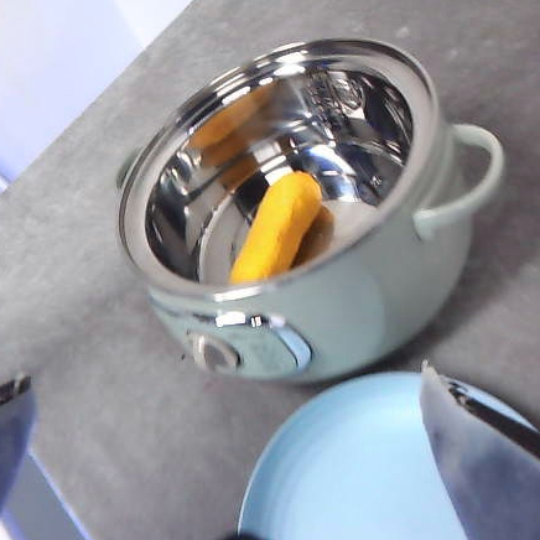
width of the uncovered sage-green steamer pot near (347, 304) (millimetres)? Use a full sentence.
For the uncovered sage-green steamer pot near (347, 304), the width is 230mm.
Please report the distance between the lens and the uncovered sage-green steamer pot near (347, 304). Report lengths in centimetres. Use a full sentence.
The camera is separated from the uncovered sage-green steamer pot near (347, 304) by 33.1cm.
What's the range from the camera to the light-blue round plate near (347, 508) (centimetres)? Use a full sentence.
In this image, the depth of the light-blue round plate near (347, 508) is roughly 35.7cm.
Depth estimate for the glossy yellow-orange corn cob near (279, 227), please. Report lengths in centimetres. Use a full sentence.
The glossy yellow-orange corn cob near (279, 227) appears at a camera distance of 41.6cm.
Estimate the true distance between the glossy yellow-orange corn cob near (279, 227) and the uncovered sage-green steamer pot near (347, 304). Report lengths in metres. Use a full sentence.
Going straight from the glossy yellow-orange corn cob near (279, 227) to the uncovered sage-green steamer pot near (347, 304) covers 0.106m.
